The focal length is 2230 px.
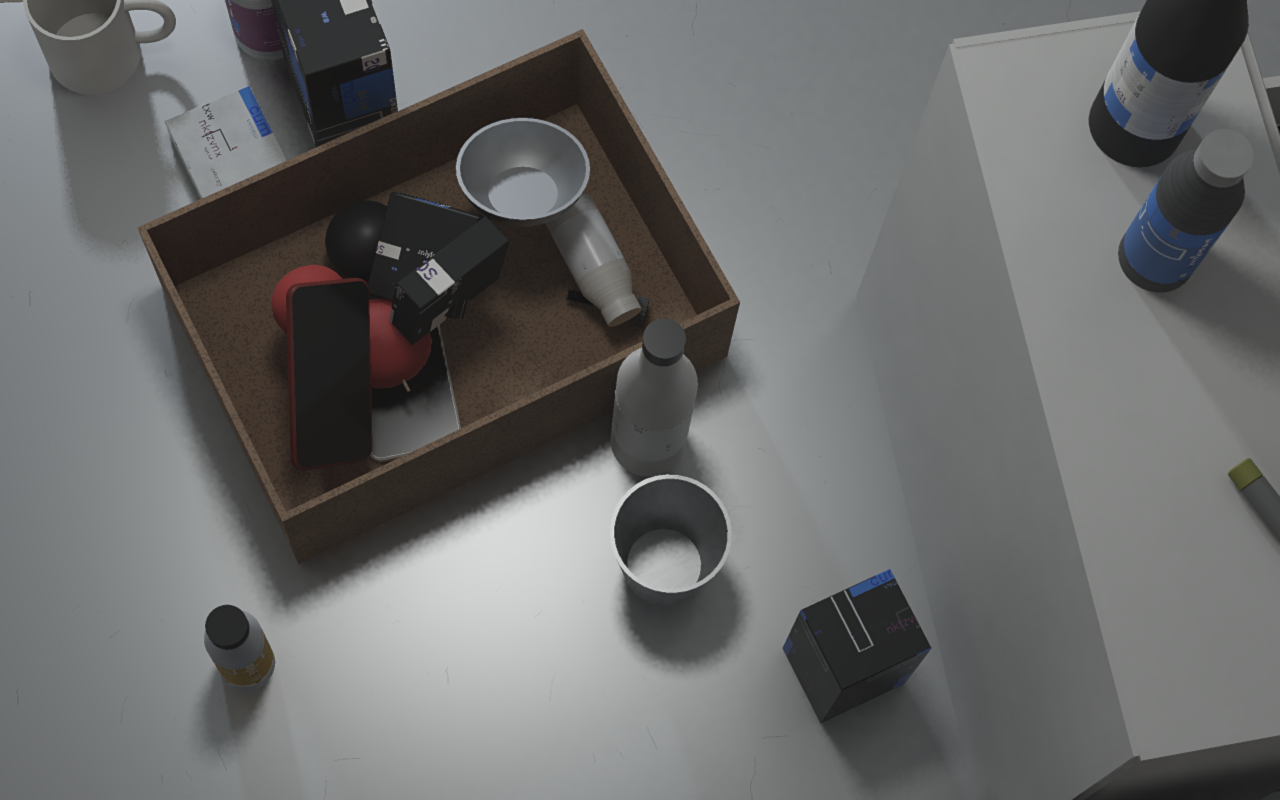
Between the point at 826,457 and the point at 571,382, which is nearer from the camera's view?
the point at 571,382

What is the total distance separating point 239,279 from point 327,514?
0.252m

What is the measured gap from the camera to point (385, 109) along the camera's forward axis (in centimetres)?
178.5

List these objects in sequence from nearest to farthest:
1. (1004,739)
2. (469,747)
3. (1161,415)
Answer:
(1161,415) → (1004,739) → (469,747)

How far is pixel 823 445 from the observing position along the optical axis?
1.786 meters

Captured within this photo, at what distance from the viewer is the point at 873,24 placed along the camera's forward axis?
6.275ft

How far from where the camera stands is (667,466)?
1757 mm

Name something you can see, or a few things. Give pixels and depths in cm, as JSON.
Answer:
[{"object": "cup", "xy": [669, 537], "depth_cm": 175.0}, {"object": "mug", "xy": [99, 49], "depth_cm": 179.4}]

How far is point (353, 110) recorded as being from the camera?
1.767 meters

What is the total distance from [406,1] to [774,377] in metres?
0.455

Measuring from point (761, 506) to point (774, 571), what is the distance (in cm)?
5.4

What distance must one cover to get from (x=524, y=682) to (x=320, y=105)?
1.557ft

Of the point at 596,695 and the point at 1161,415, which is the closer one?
the point at 1161,415

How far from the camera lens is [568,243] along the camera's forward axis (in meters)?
1.771

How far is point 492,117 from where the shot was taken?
1.814 metres

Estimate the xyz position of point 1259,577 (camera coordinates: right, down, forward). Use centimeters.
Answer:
(36.5, 10.5, 131.7)

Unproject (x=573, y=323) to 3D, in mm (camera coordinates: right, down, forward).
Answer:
(-54, -62, 1807)

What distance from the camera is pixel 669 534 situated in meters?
1.751
